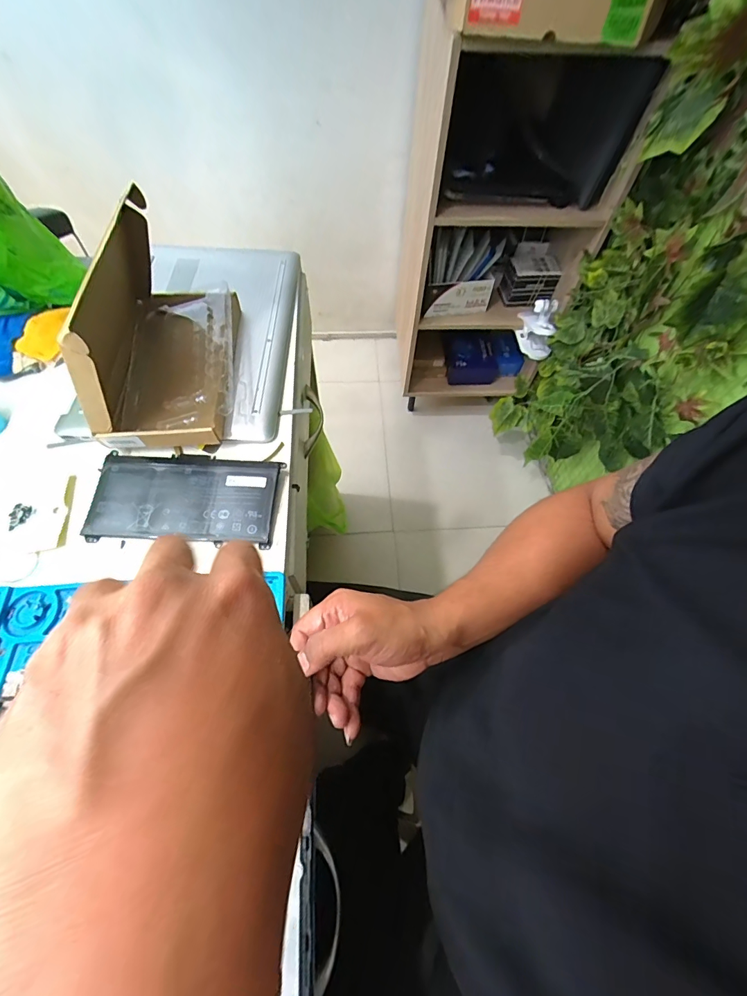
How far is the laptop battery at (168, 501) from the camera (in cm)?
41.8
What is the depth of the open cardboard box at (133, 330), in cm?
44.4
